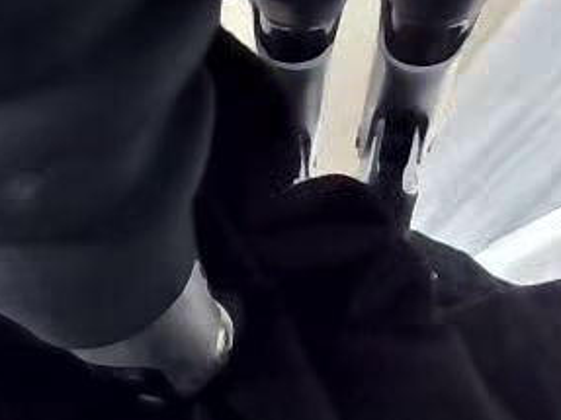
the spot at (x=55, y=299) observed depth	0.069 meters
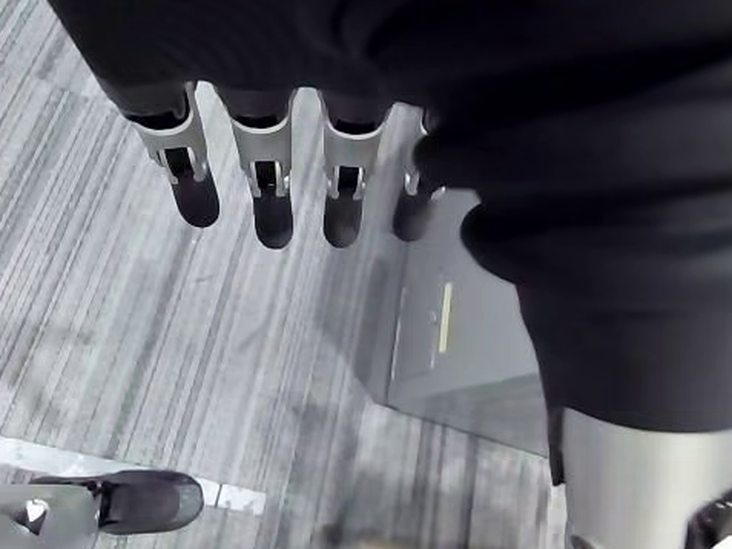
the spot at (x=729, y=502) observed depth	0.060 meters
